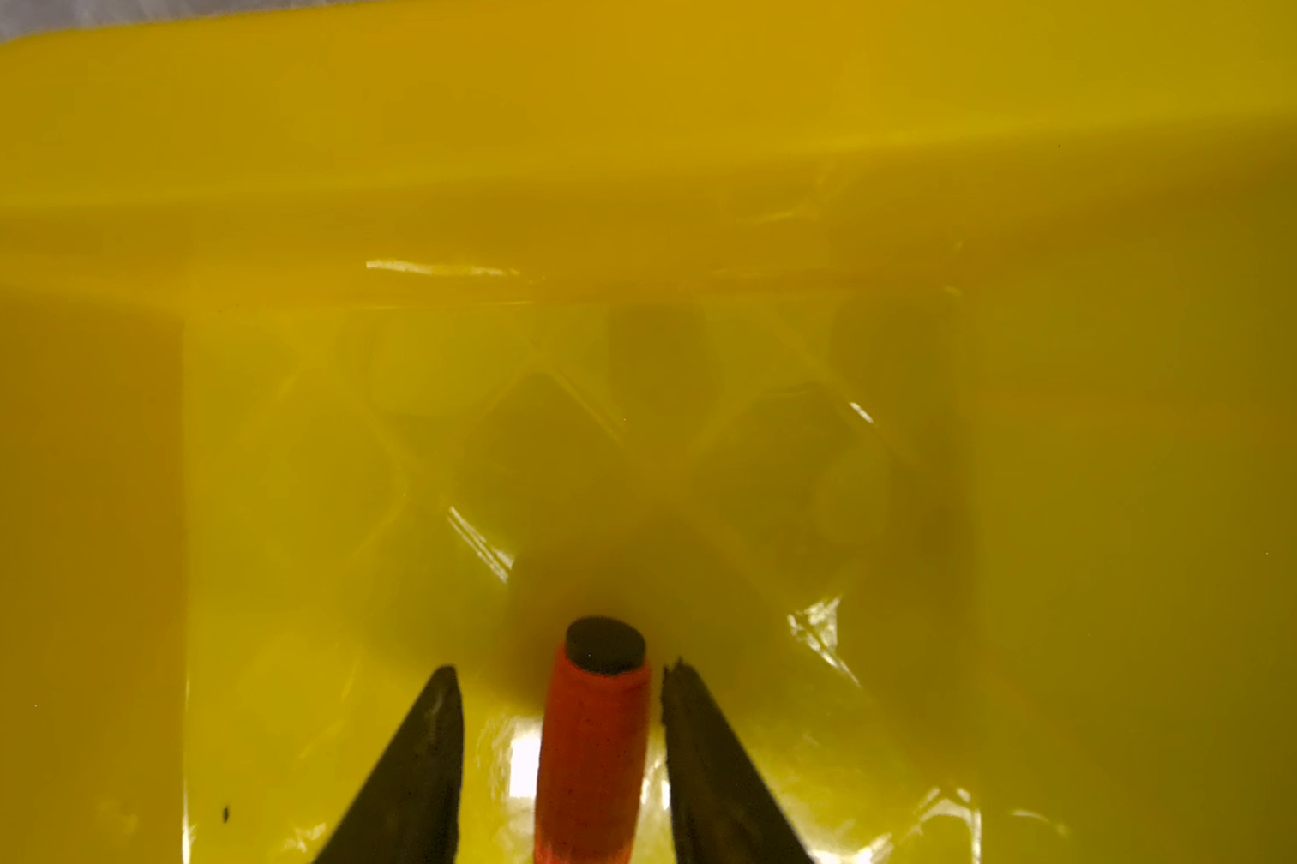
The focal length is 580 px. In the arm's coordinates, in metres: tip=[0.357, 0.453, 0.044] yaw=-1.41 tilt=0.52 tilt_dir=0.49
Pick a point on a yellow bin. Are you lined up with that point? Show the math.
Yellow bin: pixel (819, 309)
Going straight down, the gripper lands at: (567, 680)
Error right in the picture ≈ 0.045 m
Error up in the picture ≈ 0.062 m
Picture right, in the arm's axes = (cos(yaw), sin(yaw)) = (cos(-1.41), sin(-1.41)) = (0.160, -0.987)
Picture up, in the arm's axes = (-sin(yaw), cos(yaw)) = (0.987, 0.160)
Move = error right × picture right + error up × picture up = 0.045 × (0.160, -0.987) + 0.062 × (0.987, 0.160) = (0.068, -0.034) m
Target = tip + move = (0.357, 0.453) + (0.068, -0.034) = (0.425, 0.419) m
Length of the move = √(0.068² + (-0.034)²) = 0.076 m
Lined up (within 0.02 m)? 0.076 ≥ 0.02, so no
